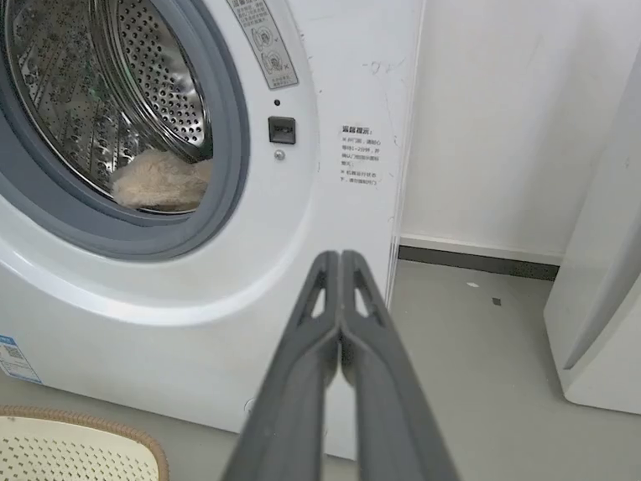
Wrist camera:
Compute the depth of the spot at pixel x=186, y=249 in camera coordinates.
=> 44.1 cm
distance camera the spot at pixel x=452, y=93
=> 76.1 cm
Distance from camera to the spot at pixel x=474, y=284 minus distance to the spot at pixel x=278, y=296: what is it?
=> 49.6 cm
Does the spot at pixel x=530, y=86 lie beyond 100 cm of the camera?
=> no
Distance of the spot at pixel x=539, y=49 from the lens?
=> 68.7 cm
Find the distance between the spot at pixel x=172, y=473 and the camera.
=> 57.6 cm
